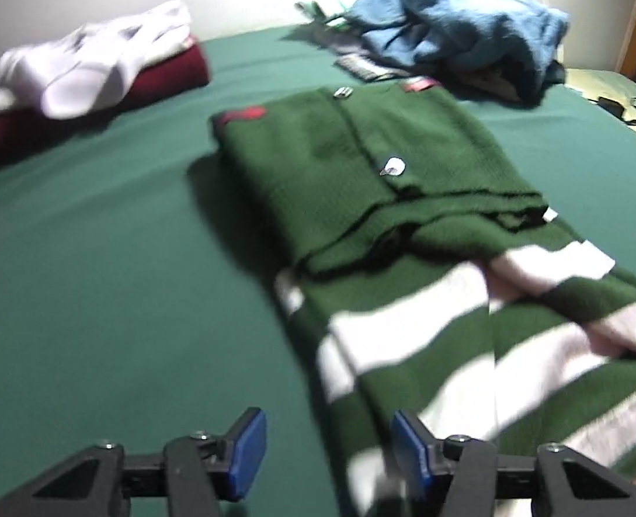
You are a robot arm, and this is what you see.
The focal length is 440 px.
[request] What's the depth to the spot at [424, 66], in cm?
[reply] 47.8 cm
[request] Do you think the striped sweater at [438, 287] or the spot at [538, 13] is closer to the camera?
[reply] The striped sweater at [438, 287]
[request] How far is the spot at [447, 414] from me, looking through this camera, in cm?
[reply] 16.2 cm
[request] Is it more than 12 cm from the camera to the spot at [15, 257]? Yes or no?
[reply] Yes
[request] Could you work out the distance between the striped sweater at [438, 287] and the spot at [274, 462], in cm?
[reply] 12.2 cm
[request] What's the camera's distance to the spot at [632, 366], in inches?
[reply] 7.7 in
